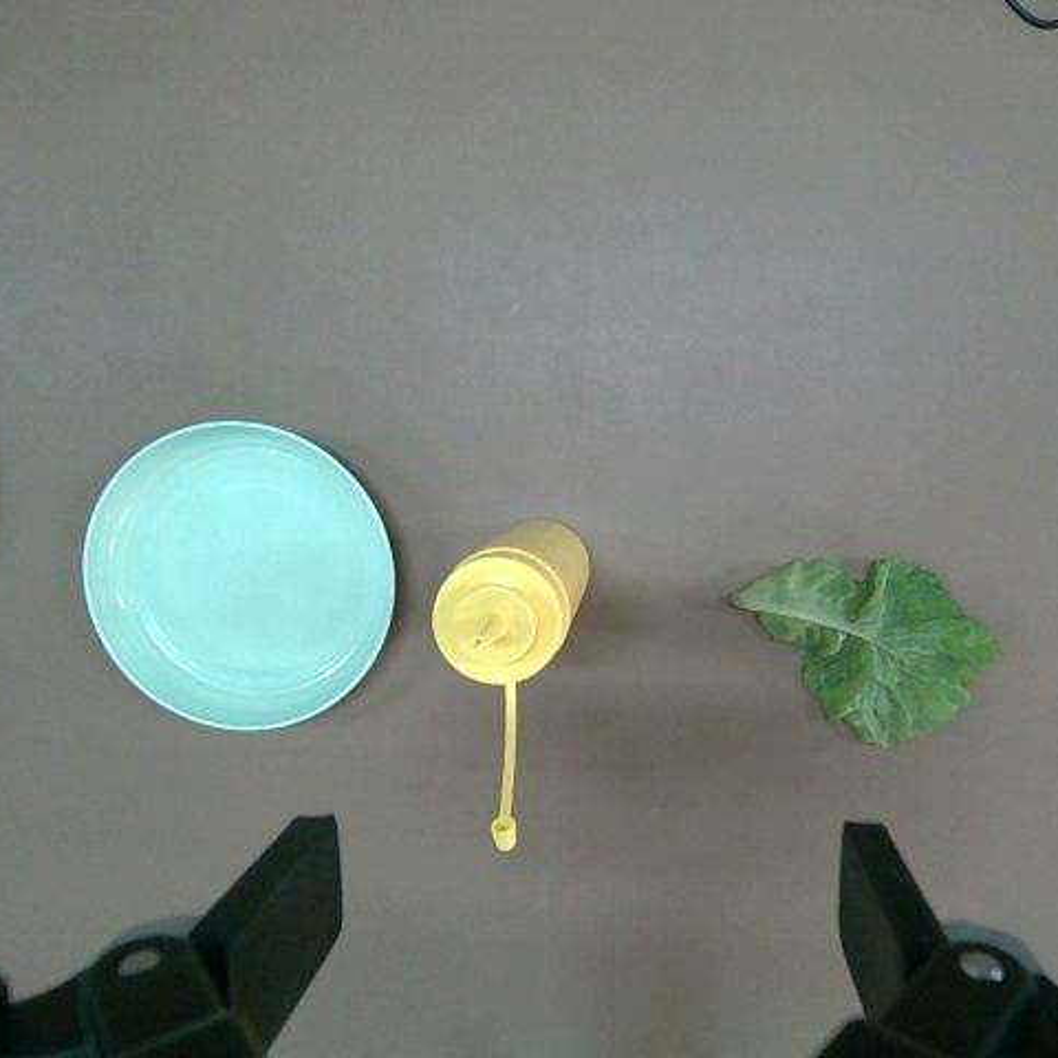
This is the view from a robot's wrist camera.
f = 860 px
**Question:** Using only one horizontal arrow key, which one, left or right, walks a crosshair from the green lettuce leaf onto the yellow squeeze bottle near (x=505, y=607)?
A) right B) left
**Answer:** B)

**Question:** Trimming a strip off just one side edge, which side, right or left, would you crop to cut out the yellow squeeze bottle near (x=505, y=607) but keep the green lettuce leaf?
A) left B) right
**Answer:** A)

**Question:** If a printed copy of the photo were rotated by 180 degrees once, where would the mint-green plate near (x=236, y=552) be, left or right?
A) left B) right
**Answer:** B)

